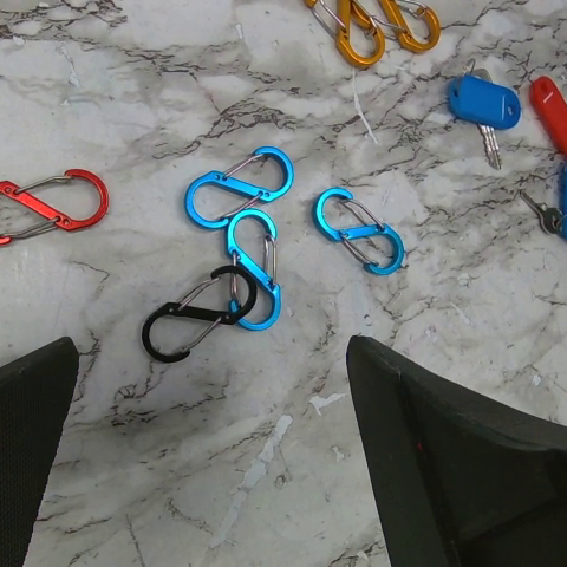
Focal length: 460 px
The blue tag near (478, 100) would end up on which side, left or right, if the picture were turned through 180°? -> left
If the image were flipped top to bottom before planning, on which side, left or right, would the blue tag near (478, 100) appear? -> right
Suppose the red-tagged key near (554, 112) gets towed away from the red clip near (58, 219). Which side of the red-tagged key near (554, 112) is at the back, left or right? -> left
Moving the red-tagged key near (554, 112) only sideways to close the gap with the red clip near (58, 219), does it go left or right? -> left
